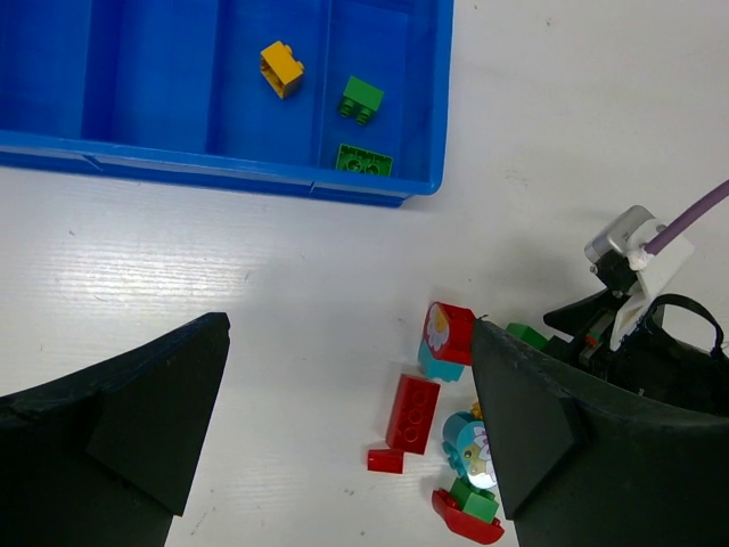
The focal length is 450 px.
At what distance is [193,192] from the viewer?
373mm

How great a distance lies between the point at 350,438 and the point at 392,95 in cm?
31.5

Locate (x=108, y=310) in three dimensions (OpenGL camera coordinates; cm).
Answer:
(-20.6, -2.6, -35.7)

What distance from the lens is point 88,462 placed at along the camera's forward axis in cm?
7.6

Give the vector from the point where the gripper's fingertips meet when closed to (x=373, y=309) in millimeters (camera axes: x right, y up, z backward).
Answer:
(14, -12, -258)

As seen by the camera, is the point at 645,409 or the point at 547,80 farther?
the point at 547,80

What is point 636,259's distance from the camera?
0.25m

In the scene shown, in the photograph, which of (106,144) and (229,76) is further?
(229,76)

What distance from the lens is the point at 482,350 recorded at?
0.13 m

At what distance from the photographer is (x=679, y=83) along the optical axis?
0.49 m

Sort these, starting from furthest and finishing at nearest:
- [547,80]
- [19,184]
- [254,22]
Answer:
1. [547,80]
2. [254,22]
3. [19,184]

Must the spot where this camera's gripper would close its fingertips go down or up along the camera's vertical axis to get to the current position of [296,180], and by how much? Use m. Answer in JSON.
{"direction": "up", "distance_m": 0.088}

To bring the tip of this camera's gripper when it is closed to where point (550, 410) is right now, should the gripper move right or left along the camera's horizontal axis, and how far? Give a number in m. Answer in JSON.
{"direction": "right", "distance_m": 0.041}

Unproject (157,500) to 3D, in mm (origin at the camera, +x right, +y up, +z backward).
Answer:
(-48, -51, -102)

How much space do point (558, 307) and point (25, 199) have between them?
48.2 centimetres

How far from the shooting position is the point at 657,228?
0.26 meters

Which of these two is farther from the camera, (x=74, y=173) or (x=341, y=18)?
(x=341, y=18)

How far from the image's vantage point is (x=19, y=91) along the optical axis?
0.34 m

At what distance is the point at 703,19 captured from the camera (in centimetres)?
50.2

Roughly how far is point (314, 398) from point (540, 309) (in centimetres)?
23.8

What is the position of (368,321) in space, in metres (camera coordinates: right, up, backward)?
(0.004, -0.040, -0.406)

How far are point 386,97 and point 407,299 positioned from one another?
18.6 cm

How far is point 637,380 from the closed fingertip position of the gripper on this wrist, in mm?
228

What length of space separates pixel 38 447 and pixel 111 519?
0.093ft

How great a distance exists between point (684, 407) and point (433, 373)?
181mm

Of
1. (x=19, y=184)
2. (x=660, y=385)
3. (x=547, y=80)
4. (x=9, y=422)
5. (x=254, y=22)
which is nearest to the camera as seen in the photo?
(x=9, y=422)

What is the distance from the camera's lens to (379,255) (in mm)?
409
